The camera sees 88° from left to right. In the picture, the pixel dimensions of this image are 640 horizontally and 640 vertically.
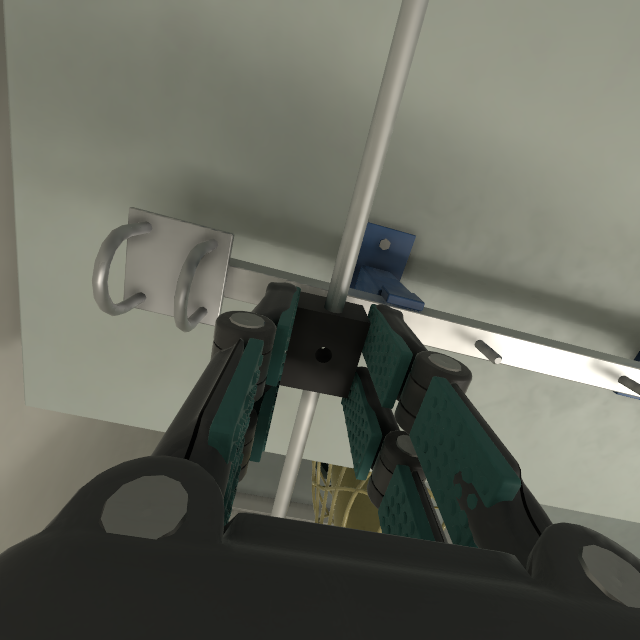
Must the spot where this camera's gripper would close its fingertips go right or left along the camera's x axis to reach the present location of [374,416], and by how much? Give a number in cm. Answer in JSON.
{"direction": "right", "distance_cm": 1.8}

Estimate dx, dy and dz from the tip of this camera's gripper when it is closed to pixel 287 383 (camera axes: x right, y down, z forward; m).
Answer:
(-0.015, 0.008, 0.012)

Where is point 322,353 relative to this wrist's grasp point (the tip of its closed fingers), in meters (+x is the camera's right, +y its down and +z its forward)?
(0.000, -0.004, 0.017)

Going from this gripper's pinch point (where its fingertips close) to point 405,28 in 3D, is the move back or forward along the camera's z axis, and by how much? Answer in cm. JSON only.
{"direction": "back", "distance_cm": 2.8}

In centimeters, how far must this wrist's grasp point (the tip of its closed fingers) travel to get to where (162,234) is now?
11.8

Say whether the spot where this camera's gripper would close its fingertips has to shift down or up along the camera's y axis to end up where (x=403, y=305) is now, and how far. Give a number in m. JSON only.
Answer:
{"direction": "up", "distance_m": 0.028}

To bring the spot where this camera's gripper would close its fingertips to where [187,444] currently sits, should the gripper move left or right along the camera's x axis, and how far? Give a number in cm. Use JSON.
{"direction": "left", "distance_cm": 2.1}

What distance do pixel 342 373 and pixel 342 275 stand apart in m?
0.041

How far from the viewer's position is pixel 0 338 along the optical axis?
40.5 centimetres

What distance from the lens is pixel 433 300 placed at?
12.31 inches

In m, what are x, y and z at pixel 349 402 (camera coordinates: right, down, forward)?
(0.012, 0.035, 0.138)

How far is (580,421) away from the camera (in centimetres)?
36.7

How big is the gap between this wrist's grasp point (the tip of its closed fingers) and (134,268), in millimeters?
127

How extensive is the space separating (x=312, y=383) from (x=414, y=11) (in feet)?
0.429

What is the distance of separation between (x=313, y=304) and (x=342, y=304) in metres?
0.012

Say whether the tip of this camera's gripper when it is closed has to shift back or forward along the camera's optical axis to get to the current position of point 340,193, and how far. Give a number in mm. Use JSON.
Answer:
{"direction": "forward", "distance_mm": 149}

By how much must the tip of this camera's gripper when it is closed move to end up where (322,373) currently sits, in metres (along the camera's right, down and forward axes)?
(0.000, 0.004, 0.010)

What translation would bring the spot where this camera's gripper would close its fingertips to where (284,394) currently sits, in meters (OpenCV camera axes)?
(-0.039, 0.060, 0.218)

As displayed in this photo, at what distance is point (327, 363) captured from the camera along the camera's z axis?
5.37 inches

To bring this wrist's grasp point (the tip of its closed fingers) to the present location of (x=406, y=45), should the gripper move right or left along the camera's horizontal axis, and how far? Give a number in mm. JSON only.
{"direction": "right", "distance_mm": 25}
